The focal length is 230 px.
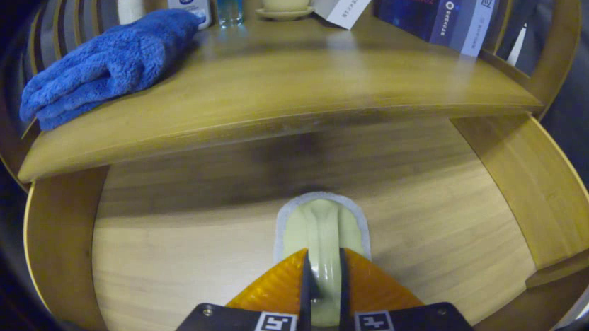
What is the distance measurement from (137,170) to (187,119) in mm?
192

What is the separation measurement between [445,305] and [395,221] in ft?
0.44

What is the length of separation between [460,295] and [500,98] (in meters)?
0.20

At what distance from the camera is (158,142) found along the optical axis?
0.11 m

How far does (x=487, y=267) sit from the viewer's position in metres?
0.14

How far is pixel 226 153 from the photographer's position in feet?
0.82

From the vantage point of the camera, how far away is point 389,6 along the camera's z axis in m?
0.26

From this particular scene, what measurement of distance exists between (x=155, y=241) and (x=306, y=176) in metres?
0.17

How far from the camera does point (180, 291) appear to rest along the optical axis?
0.492 ft

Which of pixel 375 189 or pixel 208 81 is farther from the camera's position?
pixel 375 189

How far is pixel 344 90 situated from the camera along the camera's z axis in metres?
0.12

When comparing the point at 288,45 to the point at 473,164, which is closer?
the point at 288,45

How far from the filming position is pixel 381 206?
7.64 inches

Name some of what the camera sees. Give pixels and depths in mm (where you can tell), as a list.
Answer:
- saucer (284,14): 243 mm
- folded blue towel (107,68)
- bench (309,85): 127 mm
- open drawer (174,241): 182 mm

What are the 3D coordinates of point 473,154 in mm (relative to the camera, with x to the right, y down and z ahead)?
(225, -16, 229)

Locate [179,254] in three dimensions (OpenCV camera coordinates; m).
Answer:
(-0.105, 0.089, 0.173)

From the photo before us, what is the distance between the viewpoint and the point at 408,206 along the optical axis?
0.19 metres

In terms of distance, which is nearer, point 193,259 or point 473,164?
point 193,259
